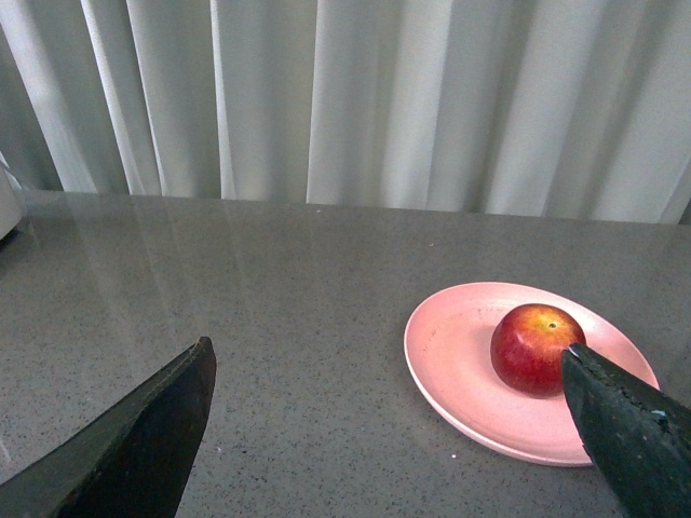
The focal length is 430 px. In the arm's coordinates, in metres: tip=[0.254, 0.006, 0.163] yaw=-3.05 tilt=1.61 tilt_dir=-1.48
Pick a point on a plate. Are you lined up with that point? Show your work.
Plate: at (449, 328)
Spot straight below the gripper: below the image
Offset right in the image ≈ 0.111 m
Offset up in the image ≈ 0.295 m
Image right, in the arm's axes = (cos(yaw), sin(yaw)) = (cos(-3.05), sin(-3.05)) = (-0.996, -0.091)
Image up, in the arm's axes = (-sin(yaw), cos(yaw)) = (0.091, -0.996)
Move = offset right × image right + offset up × image up = 0.111 × (-0.996, -0.091) + 0.295 × (0.091, -0.996) = (-0.084, -0.304) m
Goal = tip + move = (0.254, 0.006) + (-0.084, -0.304) = (0.170, -0.298) m
Length of the move = √((-0.084)² + (-0.304)²) = 0.315 m
Lined up (within 0.02 m)? 0.315 ≥ 0.02, so no
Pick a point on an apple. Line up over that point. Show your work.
Apple: at (531, 337)
Spot straight below the gripper: below the image
Offset right in the image ≈ 0.154 m
Offset up in the image ≈ 0.210 m
Image right, in the arm's axes = (cos(yaw), sin(yaw)) = (cos(-3.05), sin(-3.05)) = (-0.996, -0.091)
Image up, in the arm's axes = (-sin(yaw), cos(yaw)) = (0.091, -0.996)
Move = offset right × image right + offset up × image up = 0.154 × (-0.996, -0.091) + 0.210 × (0.091, -0.996) = (-0.134, -0.223) m
Goal = tip + move = (0.254, 0.006) + (-0.134, -0.223) = (0.120, -0.217) m
Length of the move = √((-0.134)² + (-0.223)²) = 0.260 m
Already lined up (within 0.02 m)? 0.260 ≥ 0.02, so no
